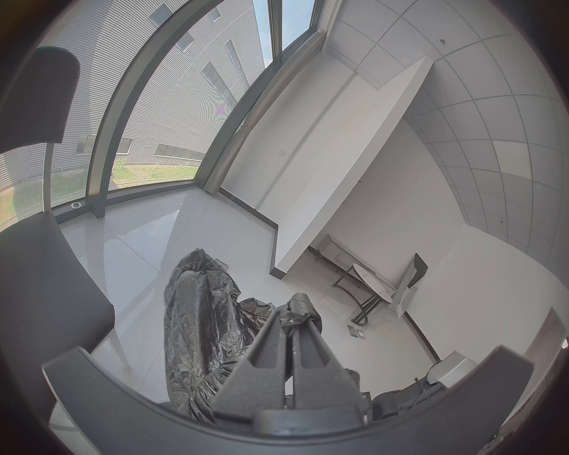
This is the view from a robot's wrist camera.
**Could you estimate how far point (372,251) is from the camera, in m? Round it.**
2.3 m

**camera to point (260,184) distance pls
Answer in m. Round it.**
2.3 m

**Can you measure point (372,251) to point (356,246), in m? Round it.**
0.3 m

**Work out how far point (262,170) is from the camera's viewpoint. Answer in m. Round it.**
2.2 m

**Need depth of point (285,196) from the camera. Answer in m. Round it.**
2.3 m

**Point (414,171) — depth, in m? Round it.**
1.9 m

